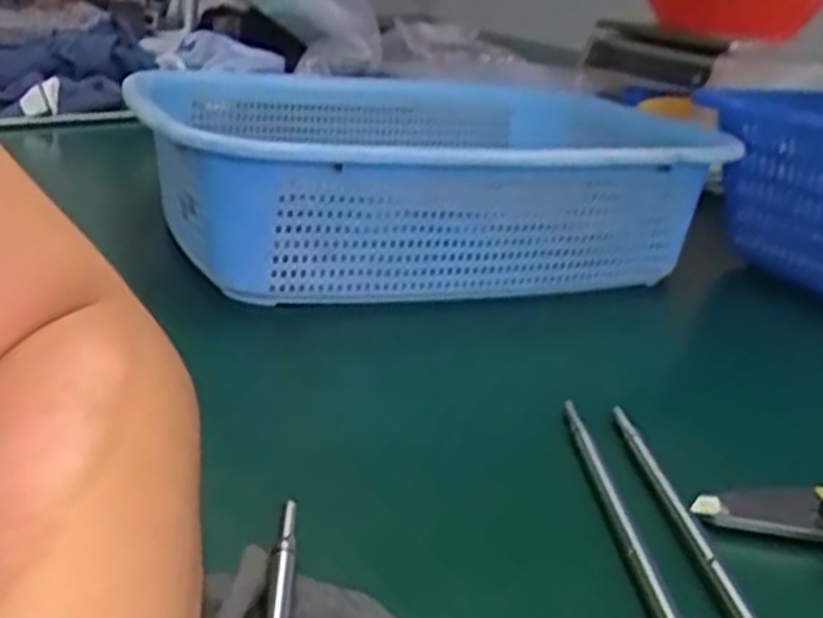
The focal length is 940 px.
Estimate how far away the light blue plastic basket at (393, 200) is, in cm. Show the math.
Opposite edges: (138, 118), (743, 146)
Actual size ≈ 35.8 cm
Size in the image = √((743 - 138)² + (146 - 118)²) = 606 px
Depth = focal length × actual size / size in the image = 940 × 35.8 / 606 = 55.5 cm
